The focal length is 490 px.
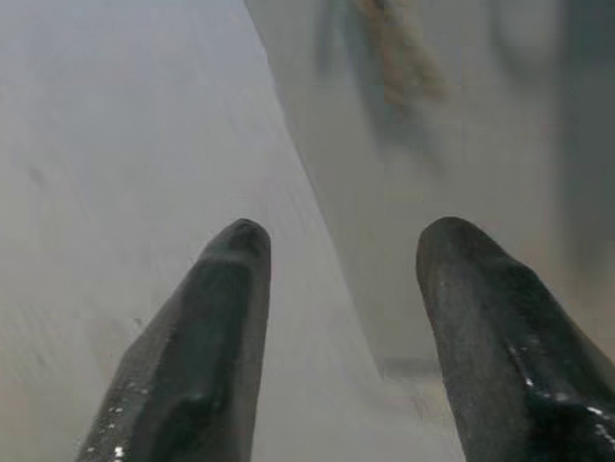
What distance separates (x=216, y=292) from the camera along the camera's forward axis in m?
0.07

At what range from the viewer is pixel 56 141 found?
29.2 cm

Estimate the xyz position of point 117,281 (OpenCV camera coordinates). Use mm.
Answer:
(-119, 31, 311)

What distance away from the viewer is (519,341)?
63 millimetres

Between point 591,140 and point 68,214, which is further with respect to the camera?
point 68,214

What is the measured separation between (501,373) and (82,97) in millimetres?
252

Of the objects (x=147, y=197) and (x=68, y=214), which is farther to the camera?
(x=68, y=214)

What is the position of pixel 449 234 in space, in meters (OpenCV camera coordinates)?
(0.026, 0.001, 0.093)

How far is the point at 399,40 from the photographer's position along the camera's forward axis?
13.5 cm

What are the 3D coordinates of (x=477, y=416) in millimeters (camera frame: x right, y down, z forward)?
(25, 27, 73)

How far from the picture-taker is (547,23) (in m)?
0.11

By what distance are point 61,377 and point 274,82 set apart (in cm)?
40.4

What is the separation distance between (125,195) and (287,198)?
116 millimetres

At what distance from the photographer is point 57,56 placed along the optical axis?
25.4 cm

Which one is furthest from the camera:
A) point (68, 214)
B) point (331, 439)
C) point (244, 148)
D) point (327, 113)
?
point (68, 214)

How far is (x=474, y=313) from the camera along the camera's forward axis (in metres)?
0.07

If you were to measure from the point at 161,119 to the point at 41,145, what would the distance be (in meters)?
0.13

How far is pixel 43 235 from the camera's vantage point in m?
0.36

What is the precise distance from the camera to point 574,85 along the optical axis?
0.12 meters

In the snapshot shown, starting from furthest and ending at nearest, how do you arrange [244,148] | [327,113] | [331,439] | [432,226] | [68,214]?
[68,214] → [331,439] → [244,148] → [327,113] → [432,226]

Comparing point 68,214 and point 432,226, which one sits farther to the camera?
point 68,214

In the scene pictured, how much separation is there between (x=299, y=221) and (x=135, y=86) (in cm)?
10.1

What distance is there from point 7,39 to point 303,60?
0.22 metres
